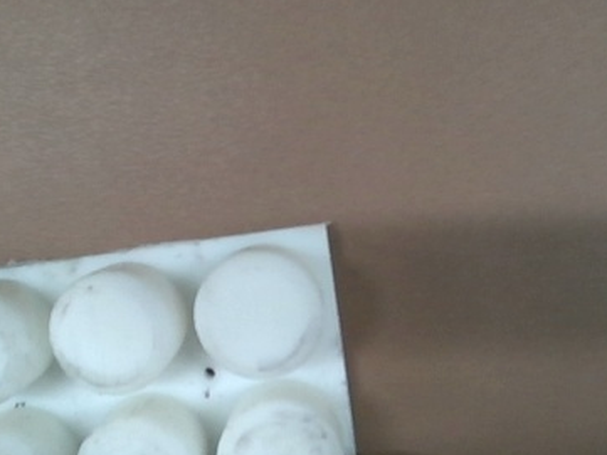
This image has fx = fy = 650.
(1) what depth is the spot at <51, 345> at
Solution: 14.4 centimetres
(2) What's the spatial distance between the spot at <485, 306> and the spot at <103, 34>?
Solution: 10.9 centimetres
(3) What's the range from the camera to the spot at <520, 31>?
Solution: 14.9 centimetres
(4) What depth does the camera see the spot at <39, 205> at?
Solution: 15.4 centimetres
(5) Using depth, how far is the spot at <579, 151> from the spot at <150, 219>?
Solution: 9.9 centimetres
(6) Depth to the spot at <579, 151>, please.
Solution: 15.1 centimetres
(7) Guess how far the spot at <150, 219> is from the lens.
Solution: 15.3 centimetres
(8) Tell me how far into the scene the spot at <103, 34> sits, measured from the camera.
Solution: 15.1 centimetres
